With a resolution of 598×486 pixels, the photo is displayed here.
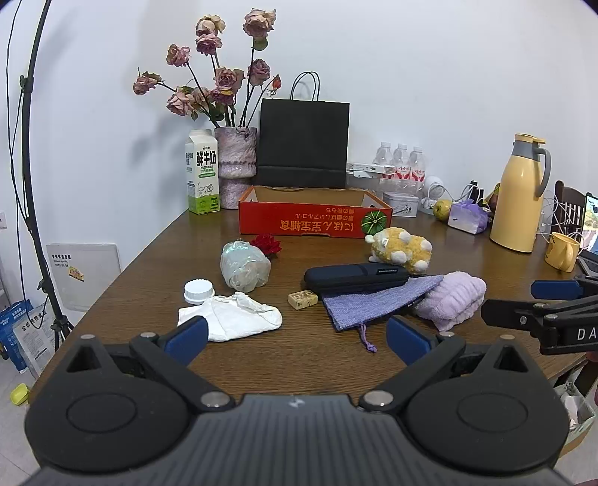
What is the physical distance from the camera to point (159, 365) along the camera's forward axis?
0.07 meters

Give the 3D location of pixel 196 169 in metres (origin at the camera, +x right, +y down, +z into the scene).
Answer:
(-0.270, -0.214, 0.691)

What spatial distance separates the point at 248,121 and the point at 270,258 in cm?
55.3

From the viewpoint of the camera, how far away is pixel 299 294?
352mm

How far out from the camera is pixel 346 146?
752 millimetres

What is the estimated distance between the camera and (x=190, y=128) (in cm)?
80.3

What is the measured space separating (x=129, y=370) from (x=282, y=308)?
263 mm

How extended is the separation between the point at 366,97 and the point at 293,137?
1.023 ft

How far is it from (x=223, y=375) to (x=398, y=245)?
27.6 centimetres

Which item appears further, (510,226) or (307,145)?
(307,145)

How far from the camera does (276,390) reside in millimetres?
219

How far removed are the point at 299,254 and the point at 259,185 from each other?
354mm

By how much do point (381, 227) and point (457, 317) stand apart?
1.053 feet

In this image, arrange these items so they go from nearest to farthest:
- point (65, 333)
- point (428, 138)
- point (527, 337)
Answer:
point (527, 337), point (65, 333), point (428, 138)

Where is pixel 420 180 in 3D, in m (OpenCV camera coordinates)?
(0.424, -0.238, 0.875)

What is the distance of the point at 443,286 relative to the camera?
0.30 metres

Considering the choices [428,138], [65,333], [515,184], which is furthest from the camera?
[428,138]

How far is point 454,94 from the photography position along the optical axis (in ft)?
2.66

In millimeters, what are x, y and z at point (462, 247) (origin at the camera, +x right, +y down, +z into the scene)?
(398, -4, 587)

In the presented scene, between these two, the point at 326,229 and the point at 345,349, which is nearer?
the point at 345,349

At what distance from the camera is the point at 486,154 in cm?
89.9

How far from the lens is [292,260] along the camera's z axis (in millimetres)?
476

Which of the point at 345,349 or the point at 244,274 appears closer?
the point at 345,349
